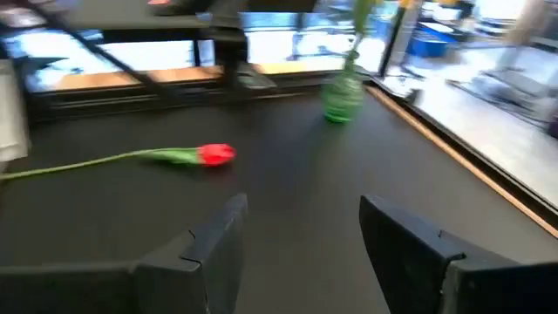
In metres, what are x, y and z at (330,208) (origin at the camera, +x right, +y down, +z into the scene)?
(0.065, 0.075, 0.405)

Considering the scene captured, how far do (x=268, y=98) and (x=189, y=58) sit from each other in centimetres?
41.9

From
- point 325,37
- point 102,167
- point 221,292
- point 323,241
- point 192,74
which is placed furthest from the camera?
point 325,37

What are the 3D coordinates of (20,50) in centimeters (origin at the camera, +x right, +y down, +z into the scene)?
(-41.8, -16.8, 44.3)

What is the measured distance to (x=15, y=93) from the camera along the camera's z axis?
1.470ft

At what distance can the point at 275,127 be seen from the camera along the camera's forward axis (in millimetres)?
551

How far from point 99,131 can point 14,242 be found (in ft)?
0.733

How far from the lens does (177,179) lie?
421 mm

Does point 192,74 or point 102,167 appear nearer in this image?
point 102,167

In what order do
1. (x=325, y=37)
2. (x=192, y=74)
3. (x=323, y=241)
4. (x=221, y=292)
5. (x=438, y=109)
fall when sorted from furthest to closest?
1. (x=325, y=37)
2. (x=438, y=109)
3. (x=192, y=74)
4. (x=323, y=241)
5. (x=221, y=292)

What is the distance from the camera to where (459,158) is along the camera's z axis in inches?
20.90

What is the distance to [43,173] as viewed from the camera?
0.406m

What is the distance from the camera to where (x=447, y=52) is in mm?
3708

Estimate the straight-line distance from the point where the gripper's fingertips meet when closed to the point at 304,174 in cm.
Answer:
34.8

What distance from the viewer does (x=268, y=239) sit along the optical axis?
35.6 cm

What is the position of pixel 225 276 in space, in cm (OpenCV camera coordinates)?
(-1.6, 3.1, 7.4)

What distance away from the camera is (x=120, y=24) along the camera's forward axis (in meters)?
0.739

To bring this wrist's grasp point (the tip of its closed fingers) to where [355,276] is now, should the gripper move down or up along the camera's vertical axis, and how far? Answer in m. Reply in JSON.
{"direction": "down", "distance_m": 0.122}

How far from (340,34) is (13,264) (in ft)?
12.300

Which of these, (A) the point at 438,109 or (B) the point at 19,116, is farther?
(A) the point at 438,109

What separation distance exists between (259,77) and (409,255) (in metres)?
0.611

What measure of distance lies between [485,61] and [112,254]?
15.082ft

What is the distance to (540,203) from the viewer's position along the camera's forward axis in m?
0.432

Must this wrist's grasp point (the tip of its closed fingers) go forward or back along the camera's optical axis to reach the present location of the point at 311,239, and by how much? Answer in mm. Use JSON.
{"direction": "forward", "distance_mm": 253}

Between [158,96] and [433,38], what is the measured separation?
392.7 cm

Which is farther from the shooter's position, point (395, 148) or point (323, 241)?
point (395, 148)

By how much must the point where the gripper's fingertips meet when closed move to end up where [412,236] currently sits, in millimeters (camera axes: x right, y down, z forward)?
(22, 2, -37)
